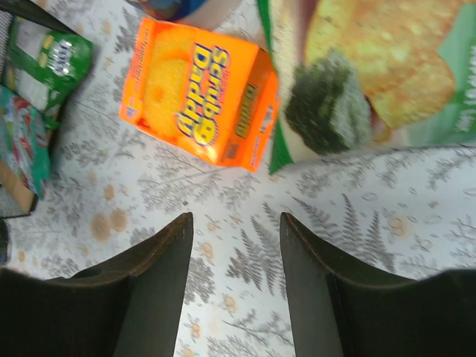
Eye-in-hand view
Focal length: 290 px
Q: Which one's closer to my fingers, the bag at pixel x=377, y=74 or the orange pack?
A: the bag
